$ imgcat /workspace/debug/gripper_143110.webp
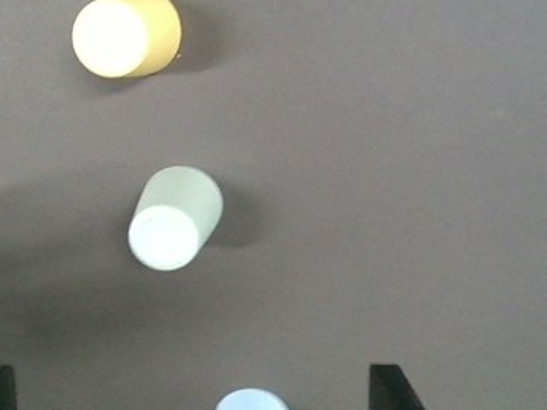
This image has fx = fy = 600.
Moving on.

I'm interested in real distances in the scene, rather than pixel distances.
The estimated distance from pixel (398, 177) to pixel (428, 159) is 1.2 inches.
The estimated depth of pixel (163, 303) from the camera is 23.4 inches.
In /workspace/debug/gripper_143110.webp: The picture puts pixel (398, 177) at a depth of 21.6 inches.
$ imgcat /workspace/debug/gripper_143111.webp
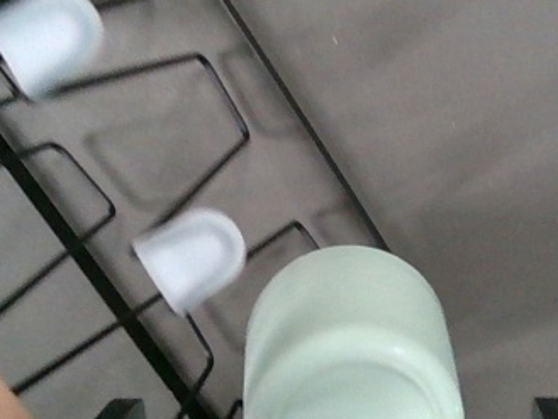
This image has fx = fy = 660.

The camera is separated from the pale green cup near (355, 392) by 6.3 inches.
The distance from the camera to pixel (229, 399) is 13.7 inches.
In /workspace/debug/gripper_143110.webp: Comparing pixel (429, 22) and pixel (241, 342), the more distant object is pixel (241, 342).
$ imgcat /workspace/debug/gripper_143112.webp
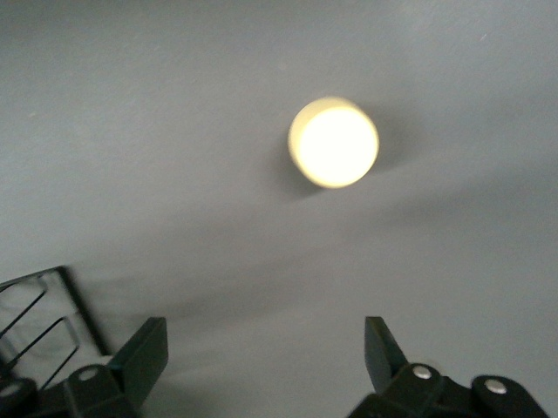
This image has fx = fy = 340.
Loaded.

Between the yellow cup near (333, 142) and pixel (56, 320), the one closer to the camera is the yellow cup near (333, 142).
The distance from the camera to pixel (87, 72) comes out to 12.3 inches.
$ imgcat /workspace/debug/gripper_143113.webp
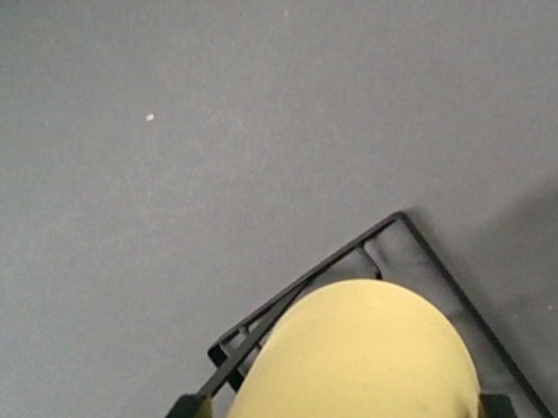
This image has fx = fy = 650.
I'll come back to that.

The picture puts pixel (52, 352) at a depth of 15.9 inches.
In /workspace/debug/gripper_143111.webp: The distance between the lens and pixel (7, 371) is 14.4 inches.
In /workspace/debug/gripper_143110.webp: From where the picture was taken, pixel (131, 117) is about 20.9 inches away.
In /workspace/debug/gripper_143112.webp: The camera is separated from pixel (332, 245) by 14.0 inches.
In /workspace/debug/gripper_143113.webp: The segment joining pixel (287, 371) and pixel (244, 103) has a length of 8.0 inches.
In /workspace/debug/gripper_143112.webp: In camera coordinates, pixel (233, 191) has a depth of 13.4 inches.
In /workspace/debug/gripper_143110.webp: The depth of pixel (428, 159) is 21.3 inches.
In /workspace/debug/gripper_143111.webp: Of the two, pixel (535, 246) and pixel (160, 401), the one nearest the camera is pixel (535, 246).
